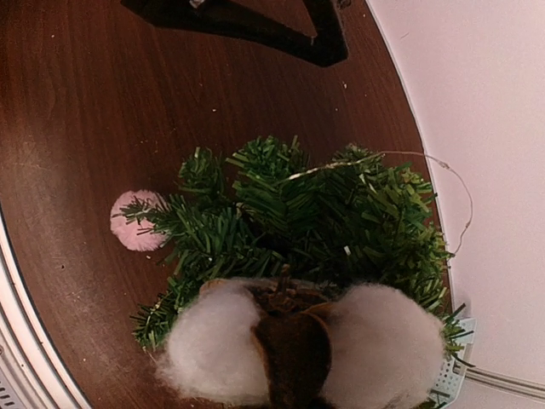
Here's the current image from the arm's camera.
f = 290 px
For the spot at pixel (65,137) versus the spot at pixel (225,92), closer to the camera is the spot at pixel (65,137).
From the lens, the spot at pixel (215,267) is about 13 cm away.
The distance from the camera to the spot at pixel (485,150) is 46 cm.
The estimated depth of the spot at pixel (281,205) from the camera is 16 cm.
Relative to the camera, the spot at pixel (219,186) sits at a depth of 16 cm.
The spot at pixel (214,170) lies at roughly 16 cm from the camera.
